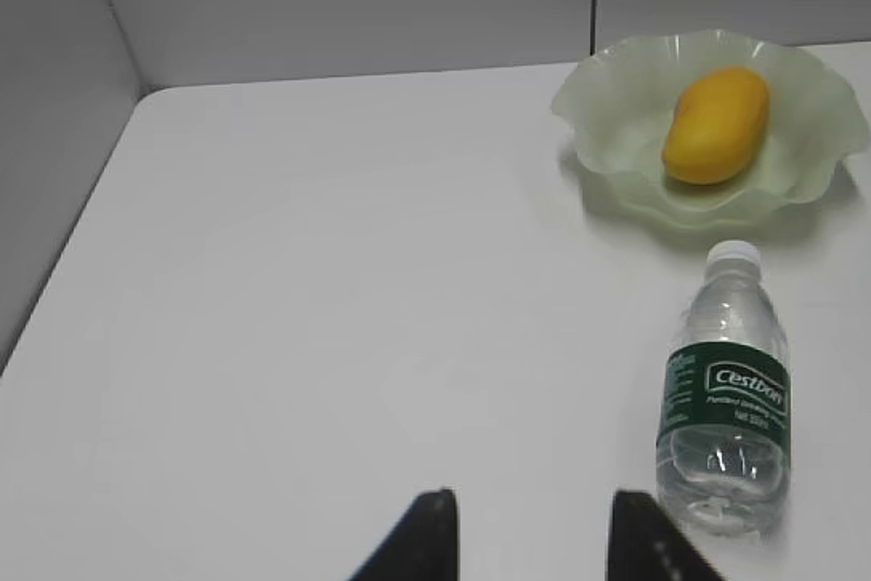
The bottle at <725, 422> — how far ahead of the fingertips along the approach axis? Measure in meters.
The bottle at <725, 422>: 0.21 meters.
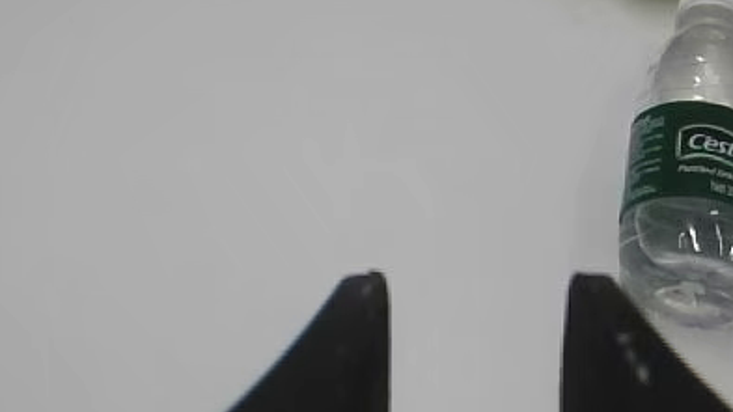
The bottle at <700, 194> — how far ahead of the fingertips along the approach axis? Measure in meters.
The bottle at <700, 194>: 0.21 meters.
